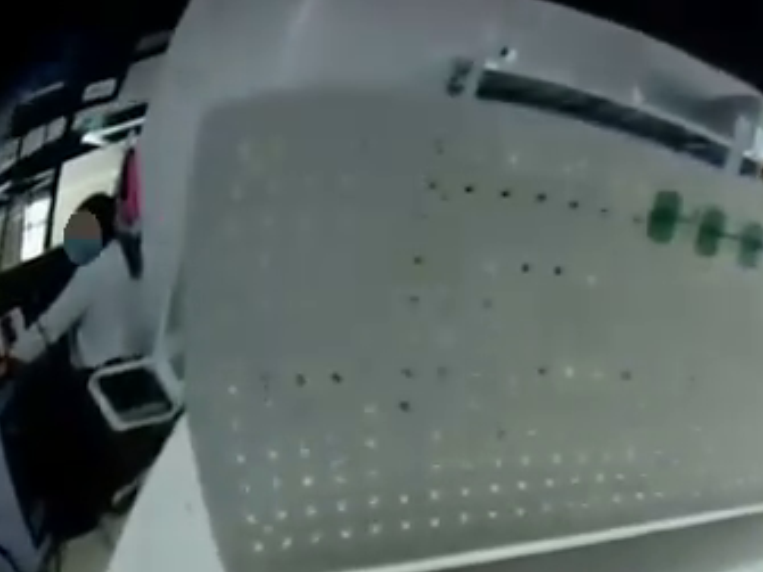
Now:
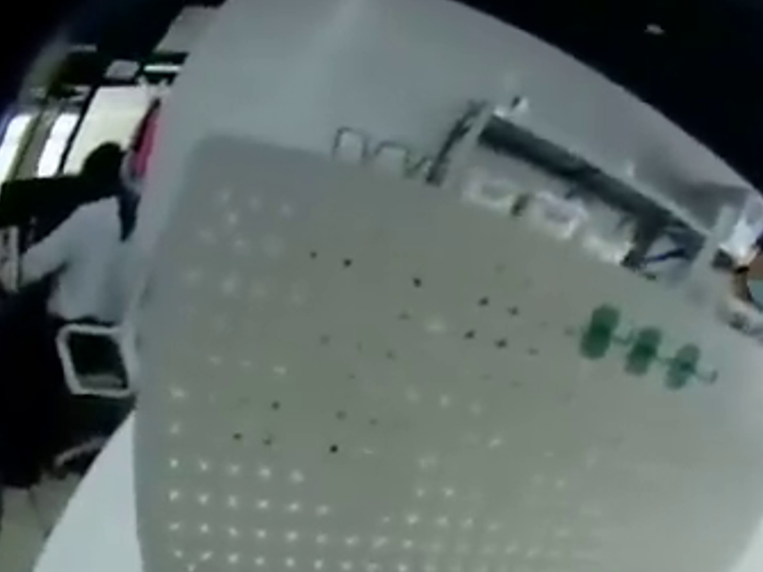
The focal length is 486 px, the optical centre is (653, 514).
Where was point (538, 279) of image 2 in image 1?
[591, 172]
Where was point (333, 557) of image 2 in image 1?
[419, 489]
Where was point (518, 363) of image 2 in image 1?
[585, 258]
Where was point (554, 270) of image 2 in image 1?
[606, 162]
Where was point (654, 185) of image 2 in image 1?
[665, 107]
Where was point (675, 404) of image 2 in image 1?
[747, 288]
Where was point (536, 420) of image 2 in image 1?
[612, 315]
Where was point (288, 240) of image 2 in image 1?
[321, 176]
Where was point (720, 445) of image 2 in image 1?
out of view
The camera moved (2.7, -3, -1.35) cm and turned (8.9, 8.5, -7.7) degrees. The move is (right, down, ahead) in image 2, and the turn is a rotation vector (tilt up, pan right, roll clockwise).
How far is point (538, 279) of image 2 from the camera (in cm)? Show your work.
Match in image 1: (591, 172)
Lens distortion: too large to triangulate
Depth by eye: about 32.0 cm
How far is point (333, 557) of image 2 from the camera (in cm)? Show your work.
Match in image 1: (419, 489)
Lens distortion: too large to triangulate
Depth by eye: about 33.4 cm
